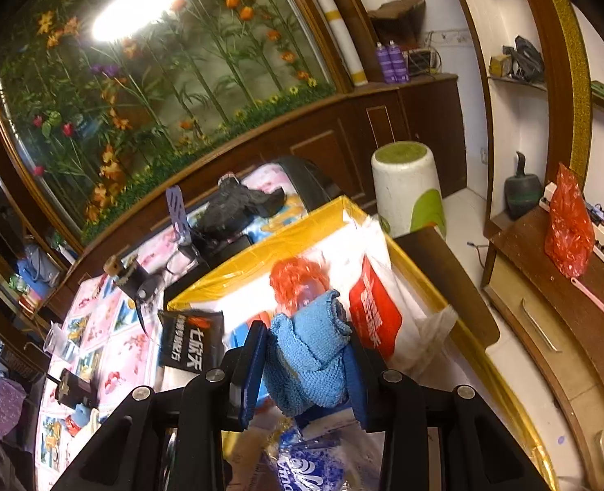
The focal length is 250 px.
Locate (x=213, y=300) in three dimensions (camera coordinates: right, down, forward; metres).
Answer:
(-0.102, 0.062, 0.270)

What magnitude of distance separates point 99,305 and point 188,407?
0.61 meters

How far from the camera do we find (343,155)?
1262 millimetres

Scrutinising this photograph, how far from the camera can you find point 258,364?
8.8cm

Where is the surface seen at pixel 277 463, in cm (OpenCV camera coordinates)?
(-1.4, 12.6, 10.5)

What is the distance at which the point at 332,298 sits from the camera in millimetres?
113

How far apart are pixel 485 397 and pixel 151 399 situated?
169 mm

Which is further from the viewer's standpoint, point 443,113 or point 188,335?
point 443,113

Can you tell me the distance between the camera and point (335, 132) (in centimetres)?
118.4

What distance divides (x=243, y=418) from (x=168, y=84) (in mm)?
1375

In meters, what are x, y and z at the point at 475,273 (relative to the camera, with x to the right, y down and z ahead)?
(0.800, 0.117, 0.950)

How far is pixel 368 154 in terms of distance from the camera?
4.211 ft

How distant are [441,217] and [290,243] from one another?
1.06 metres

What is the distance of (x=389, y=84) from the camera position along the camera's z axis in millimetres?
1010

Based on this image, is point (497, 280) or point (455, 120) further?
point (455, 120)

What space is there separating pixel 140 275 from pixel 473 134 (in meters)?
1.58

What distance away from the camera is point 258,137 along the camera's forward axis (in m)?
1.11

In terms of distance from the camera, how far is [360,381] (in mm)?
74

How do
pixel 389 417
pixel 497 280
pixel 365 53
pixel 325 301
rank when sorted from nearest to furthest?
pixel 389 417 < pixel 325 301 < pixel 497 280 < pixel 365 53

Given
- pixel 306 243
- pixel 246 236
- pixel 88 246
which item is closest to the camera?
pixel 306 243

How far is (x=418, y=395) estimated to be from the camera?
0.06 m

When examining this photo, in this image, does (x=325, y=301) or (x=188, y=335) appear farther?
(x=188, y=335)

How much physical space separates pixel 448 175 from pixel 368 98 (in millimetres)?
664
